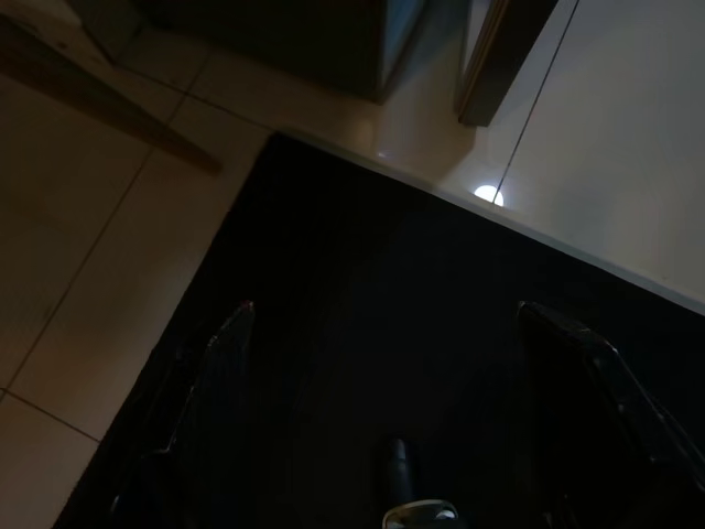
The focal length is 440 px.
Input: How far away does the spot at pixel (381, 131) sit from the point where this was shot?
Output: 764 millimetres
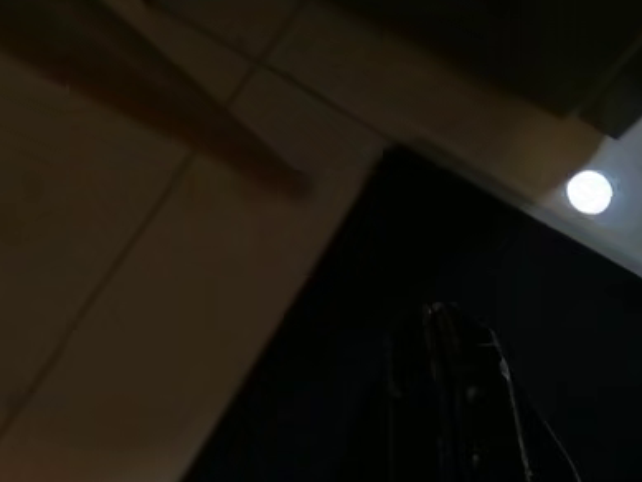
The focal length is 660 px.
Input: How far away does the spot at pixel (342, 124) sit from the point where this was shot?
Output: 768 millimetres
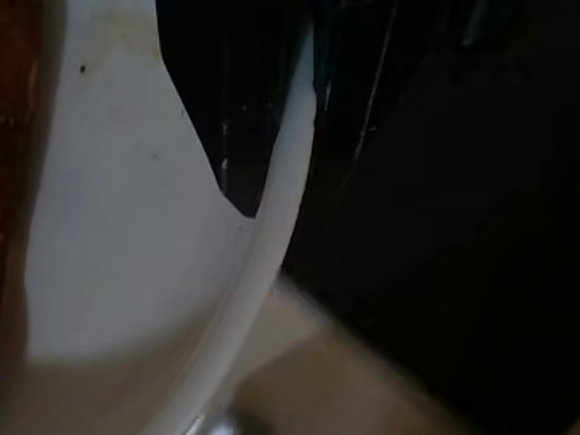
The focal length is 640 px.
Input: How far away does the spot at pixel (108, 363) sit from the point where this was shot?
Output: 122 millimetres
